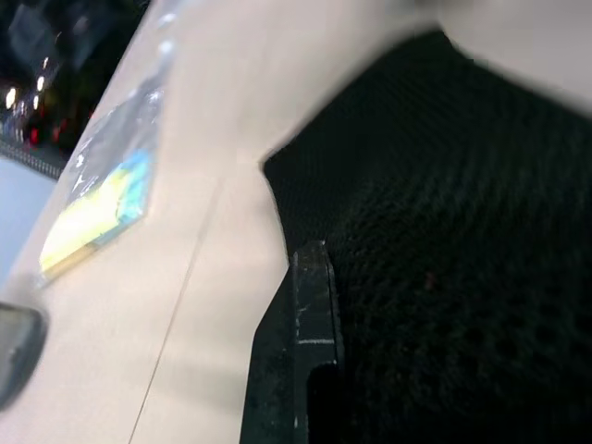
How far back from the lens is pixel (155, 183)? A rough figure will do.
Close to 29 cm.

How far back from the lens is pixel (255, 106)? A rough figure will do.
Close to 24 cm.

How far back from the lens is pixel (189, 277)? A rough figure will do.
Close to 20 cm.

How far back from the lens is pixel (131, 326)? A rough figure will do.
Close to 21 cm.

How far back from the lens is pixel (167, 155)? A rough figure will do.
Close to 30 cm.

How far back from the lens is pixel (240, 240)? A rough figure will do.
Close to 19 cm.

